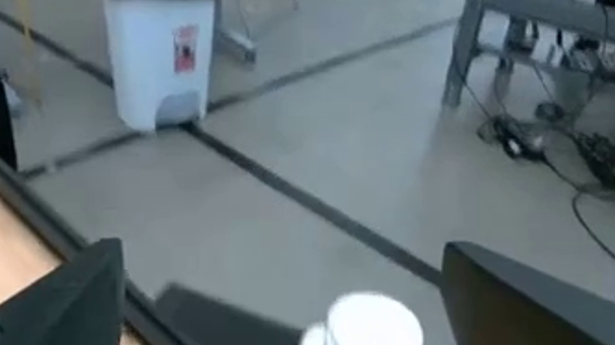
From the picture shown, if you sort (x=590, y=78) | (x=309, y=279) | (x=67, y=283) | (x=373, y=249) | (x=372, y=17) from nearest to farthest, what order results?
(x=67, y=283), (x=309, y=279), (x=373, y=249), (x=590, y=78), (x=372, y=17)

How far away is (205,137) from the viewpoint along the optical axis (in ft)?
7.325

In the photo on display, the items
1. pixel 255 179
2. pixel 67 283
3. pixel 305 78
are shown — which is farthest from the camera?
pixel 305 78

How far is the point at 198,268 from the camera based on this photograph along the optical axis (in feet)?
5.349

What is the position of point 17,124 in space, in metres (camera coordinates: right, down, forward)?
(-1.107, -0.183, 2.158)

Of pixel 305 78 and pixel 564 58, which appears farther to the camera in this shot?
pixel 305 78

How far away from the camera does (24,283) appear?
40.6cm

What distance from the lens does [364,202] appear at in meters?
1.993

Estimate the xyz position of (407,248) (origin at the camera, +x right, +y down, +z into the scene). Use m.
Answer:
(0.289, 0.225, 1.829)

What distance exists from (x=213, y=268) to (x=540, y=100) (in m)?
1.805

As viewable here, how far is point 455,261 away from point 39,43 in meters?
3.093

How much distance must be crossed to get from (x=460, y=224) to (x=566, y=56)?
3.216ft

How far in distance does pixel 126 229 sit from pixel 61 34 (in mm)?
1679

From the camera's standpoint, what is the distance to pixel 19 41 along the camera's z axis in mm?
2786

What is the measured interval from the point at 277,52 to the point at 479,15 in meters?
0.988

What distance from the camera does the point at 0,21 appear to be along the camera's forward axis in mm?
2992

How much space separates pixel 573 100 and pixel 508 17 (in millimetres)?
515

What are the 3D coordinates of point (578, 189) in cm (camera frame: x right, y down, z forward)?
(94.3, 5.7, 221.9)

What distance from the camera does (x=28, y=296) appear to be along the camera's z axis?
7.6 centimetres

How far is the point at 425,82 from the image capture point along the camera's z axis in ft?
9.416

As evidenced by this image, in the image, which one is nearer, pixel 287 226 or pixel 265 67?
pixel 287 226

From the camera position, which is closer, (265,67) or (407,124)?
(407,124)

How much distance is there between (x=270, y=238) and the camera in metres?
1.778
